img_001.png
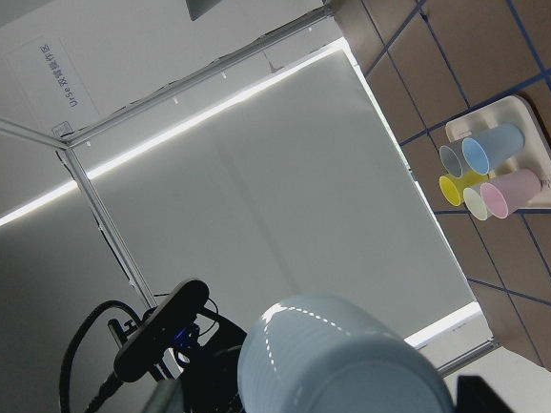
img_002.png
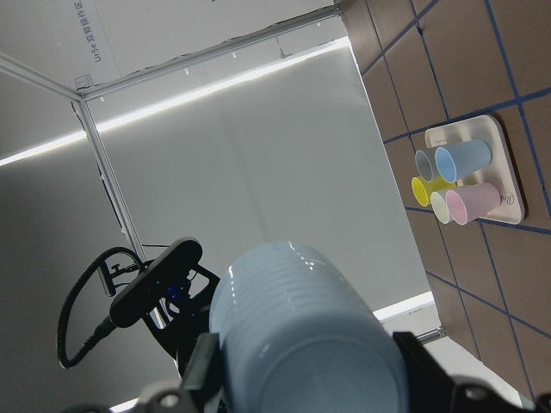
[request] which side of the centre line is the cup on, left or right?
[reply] Right.
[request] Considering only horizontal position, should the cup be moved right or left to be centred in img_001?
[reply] Left.
